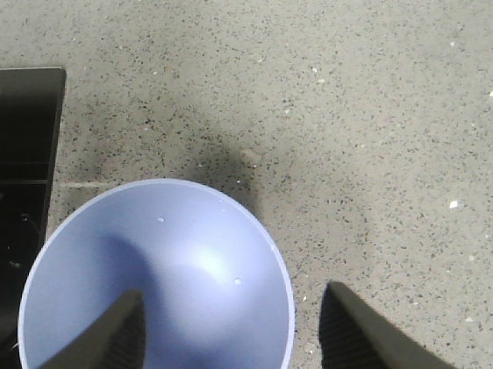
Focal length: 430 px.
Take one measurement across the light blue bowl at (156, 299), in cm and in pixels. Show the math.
Real size ≈ 14.7 cm
Edge pixels: (21, 299), (293, 299)
Size in pixels = 293 − 21 = 272 px
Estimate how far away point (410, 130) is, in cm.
31.7
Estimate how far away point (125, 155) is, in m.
0.332
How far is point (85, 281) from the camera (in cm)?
27.5
